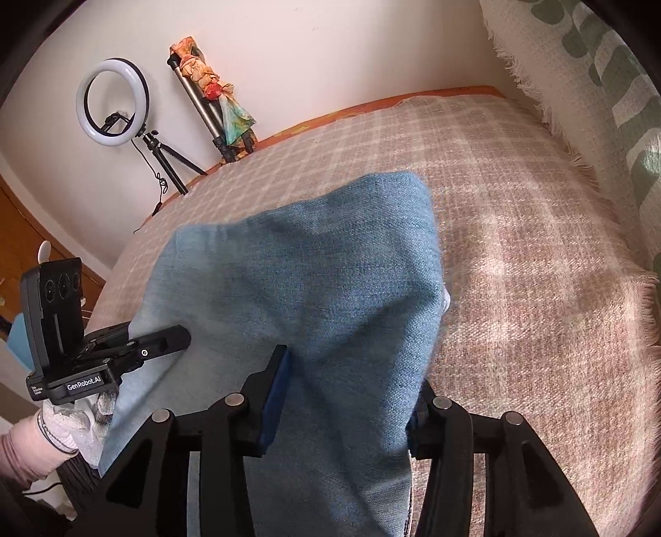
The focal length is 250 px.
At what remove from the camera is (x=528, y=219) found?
136mm

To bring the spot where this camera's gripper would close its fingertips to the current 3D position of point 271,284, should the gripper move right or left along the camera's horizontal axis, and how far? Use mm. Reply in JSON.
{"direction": "left", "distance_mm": 33}

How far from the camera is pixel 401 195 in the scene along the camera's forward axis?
0.10m

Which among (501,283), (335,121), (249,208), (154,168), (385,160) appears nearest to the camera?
(501,283)

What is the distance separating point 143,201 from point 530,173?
1.10 meters

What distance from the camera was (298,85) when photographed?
0.38 metres

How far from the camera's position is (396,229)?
0.09 m

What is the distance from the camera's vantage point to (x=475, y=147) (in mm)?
196

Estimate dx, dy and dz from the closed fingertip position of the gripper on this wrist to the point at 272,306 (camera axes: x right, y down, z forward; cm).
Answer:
(-3.2, -2.6, -0.2)

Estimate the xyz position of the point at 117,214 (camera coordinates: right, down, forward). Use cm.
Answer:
(-99.7, -33.2, 83.6)

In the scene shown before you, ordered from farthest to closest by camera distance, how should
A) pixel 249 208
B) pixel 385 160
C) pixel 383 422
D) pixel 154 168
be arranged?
1. pixel 154 168
2. pixel 249 208
3. pixel 385 160
4. pixel 383 422

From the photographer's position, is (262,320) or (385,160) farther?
(385,160)

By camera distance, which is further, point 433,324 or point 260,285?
point 260,285

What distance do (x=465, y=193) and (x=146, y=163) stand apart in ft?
2.87

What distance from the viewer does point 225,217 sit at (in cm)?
32.3

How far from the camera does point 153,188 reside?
68.4 cm

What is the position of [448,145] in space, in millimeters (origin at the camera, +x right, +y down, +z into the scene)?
(117, -142, 213)

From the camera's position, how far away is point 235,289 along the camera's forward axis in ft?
0.49

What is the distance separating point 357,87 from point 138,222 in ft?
3.42

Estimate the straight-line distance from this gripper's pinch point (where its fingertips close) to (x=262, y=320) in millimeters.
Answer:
42

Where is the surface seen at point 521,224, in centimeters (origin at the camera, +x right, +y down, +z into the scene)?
(12.8, -4.2, 13.6)

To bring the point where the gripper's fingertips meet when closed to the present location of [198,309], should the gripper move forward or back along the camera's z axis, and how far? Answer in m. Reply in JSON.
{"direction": "forward", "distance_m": 0.036}

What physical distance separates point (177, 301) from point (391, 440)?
0.584ft

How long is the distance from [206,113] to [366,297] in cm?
52.4

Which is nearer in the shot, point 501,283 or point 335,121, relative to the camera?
point 501,283

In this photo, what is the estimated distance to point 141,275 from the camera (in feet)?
1.28

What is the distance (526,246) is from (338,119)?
15.38 inches
